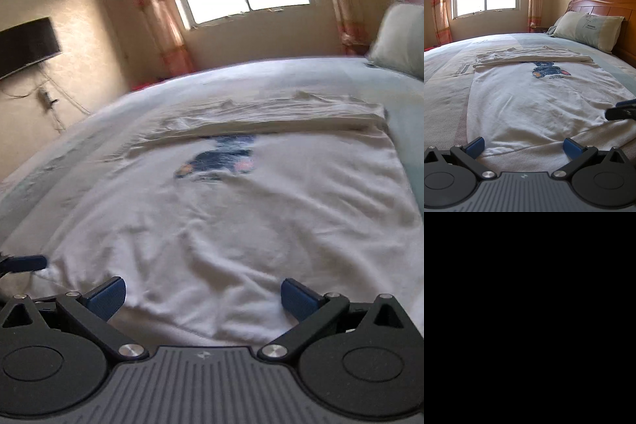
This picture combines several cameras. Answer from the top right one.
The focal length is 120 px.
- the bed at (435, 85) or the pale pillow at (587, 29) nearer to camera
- the bed
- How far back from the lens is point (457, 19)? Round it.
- 173 cm
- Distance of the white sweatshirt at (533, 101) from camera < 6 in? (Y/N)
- N
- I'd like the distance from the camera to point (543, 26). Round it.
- 220 cm
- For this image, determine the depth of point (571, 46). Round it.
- 69 cm
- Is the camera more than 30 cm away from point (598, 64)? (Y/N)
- Y
